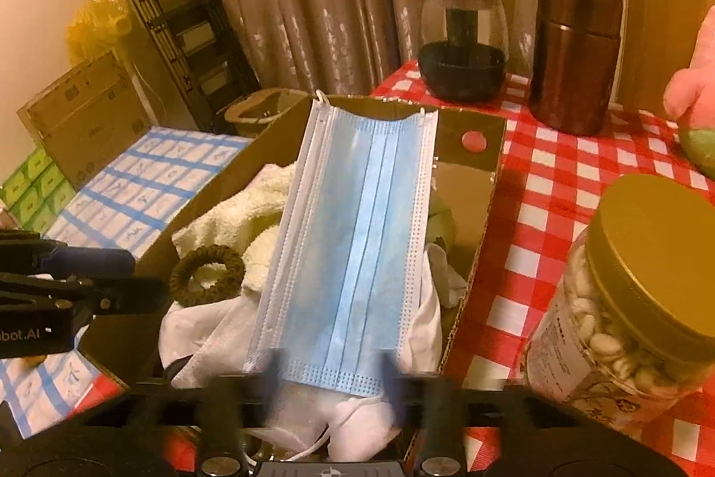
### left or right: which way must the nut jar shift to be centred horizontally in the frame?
left

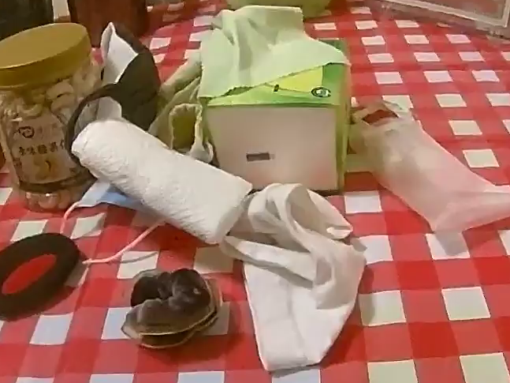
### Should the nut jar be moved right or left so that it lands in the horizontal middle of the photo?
right

